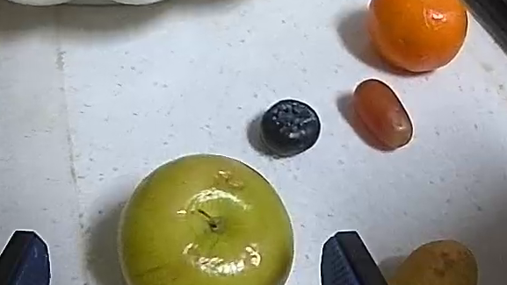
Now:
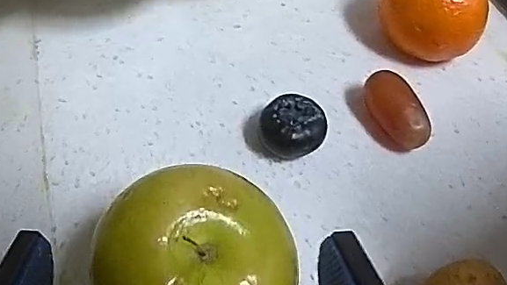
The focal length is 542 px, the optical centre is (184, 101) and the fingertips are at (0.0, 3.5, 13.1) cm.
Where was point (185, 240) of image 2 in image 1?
[200, 212]
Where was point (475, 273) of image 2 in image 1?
[448, 250]
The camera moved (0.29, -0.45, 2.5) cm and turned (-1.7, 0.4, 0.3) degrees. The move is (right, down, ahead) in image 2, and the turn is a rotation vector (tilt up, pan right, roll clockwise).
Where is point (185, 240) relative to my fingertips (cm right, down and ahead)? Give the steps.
Same point in image 1: (200, 212)
Lens distortion: small
With the camera's turn undone = (200, 212) rotated by (1.7, -0.4, -0.3) degrees = (197, 195)
Parallax in y = 195 - 240 = -45 px
Pixels from centre = 195 - 101 = 94 px
Depth = (focal length · move down - pixels from centre · move ahead) / parallax = (542 · (-0.45) - 94 · 2.5) / (-45) = (-243.9 - 235) / (-45) = -478.9 / (-45) = 10.6 cm
Right of the camera = (x - centre x) · depth / focal length = (185 - 184) · 10.6 / 542 = 0.0 cm
Down from the camera = (y - centre y) · depth / focal length = (240 - 101) · 10.6 / 542 = 2.7 cm
Offset = (right, down, depth) - fingertips = (0.0, 2.7, 10.6) - (0.0, 3.5, 13.1) = (0.0, -0.8, -2.5) cm
Would closing now pinch that exact spot? maybe
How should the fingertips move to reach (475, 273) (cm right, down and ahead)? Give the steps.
Same point in image 1: (448, 250)
Lens distortion: too large to triangulate
Estimated depth ≈ 12.0 cm
Right of the camera ≈ 7.5 cm
Down from the camera ≈ 4.4 cm
Offset = (right, down, depth) - fingertips = (7.5, 4.4, 12.0) - (0.0, 3.5, 13.1) = (7.5, 0.9, -1.1) cm
Would closing now pinch that exact spot? no
